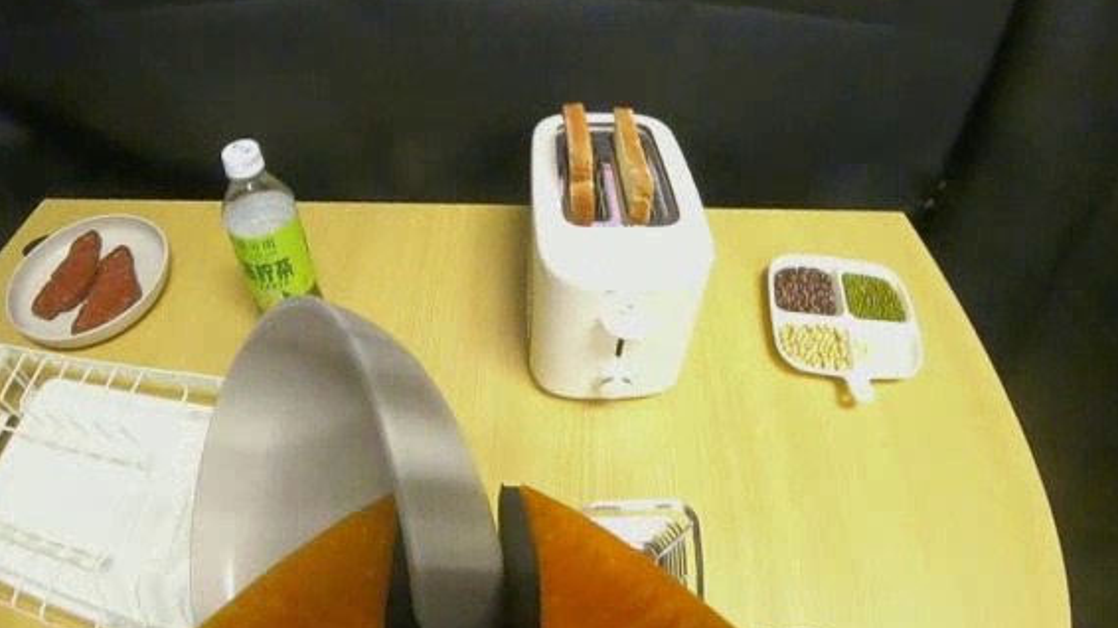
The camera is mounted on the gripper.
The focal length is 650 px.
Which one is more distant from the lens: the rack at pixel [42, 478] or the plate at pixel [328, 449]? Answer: The rack
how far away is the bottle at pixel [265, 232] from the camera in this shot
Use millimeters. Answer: About 453 millimeters
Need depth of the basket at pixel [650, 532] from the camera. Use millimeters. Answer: About 340 millimeters
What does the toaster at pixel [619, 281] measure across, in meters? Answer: About 0.12 meters
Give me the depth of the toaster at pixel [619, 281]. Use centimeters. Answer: About 39 centimeters
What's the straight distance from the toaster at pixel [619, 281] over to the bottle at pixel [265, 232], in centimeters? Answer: About 25 centimeters
